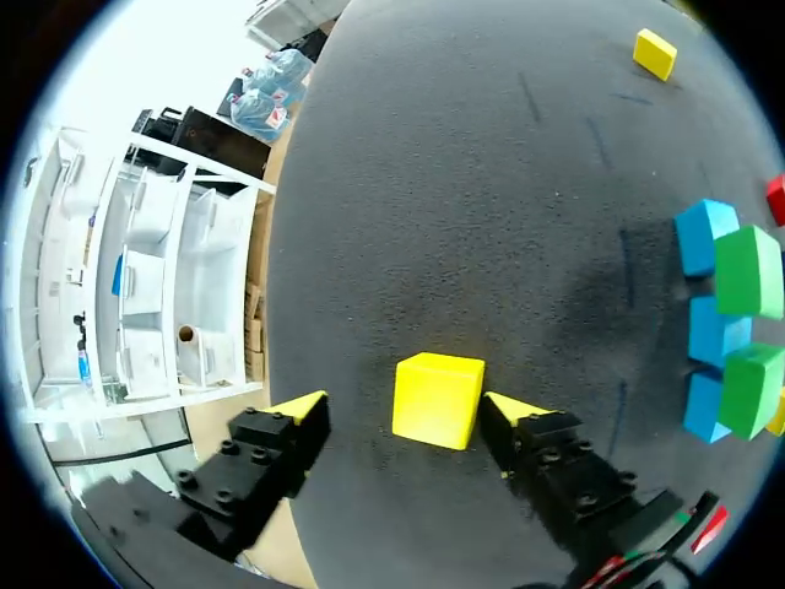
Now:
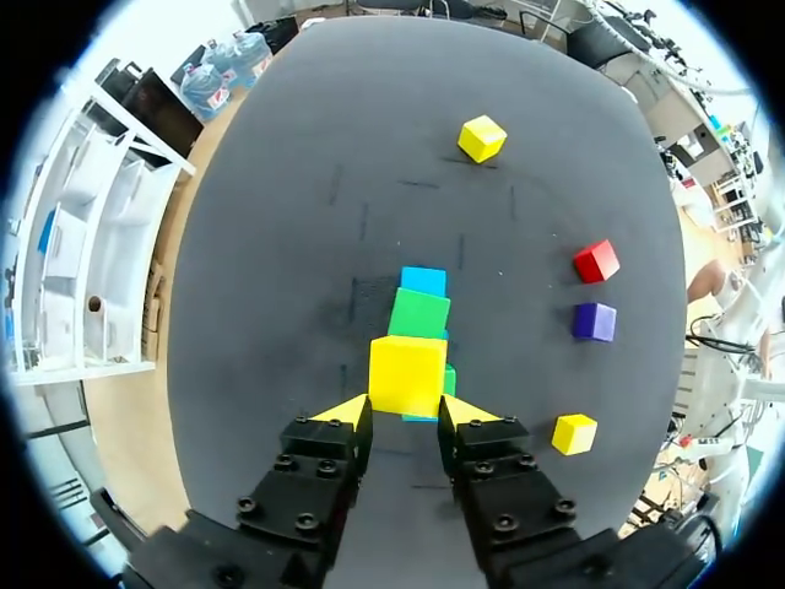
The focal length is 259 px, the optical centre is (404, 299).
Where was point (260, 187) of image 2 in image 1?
[399, 116]
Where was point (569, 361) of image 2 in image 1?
out of view
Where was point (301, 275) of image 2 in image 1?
[534, 232]
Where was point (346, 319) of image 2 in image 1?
[626, 301]
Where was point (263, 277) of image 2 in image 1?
[454, 247]
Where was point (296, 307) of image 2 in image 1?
[537, 292]
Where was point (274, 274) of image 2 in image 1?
[477, 237]
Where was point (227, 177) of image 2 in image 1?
[333, 123]
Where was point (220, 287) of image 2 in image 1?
[360, 280]
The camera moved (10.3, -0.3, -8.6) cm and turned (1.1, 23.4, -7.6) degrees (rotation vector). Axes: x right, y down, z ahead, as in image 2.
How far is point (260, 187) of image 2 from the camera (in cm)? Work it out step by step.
Same point in image 1: (399, 116)
Lens distortion: too large to triangulate
Depth ~ 21.1 cm
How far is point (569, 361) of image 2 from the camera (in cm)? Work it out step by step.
Same point in image 1: out of view, so can't triangulate
Depth ~ 20.1 cm
